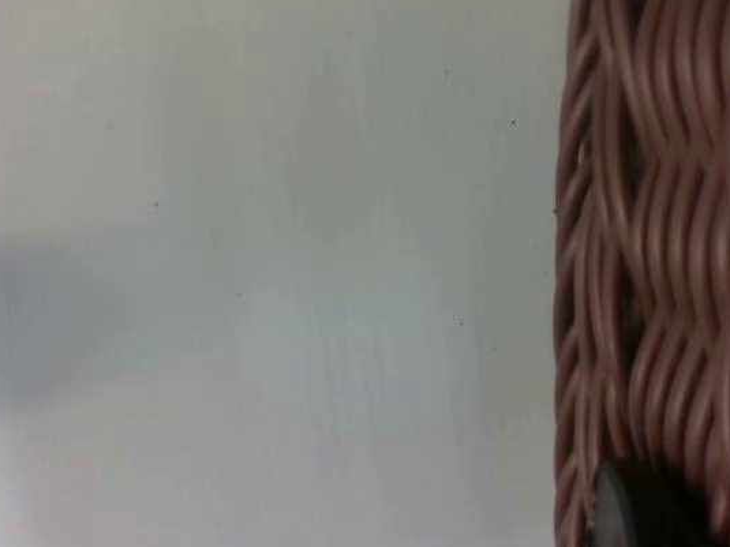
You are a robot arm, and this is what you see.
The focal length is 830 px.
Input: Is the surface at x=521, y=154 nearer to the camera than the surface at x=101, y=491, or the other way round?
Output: surface at x=101, y=491
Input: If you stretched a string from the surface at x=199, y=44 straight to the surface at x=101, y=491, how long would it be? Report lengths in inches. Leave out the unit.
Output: 5
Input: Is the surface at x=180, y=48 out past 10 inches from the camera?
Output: no
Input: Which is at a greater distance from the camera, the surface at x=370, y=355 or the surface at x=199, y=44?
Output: surface at x=370, y=355
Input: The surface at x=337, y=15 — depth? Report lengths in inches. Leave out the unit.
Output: 9
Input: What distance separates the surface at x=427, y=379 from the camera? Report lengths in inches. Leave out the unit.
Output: 10
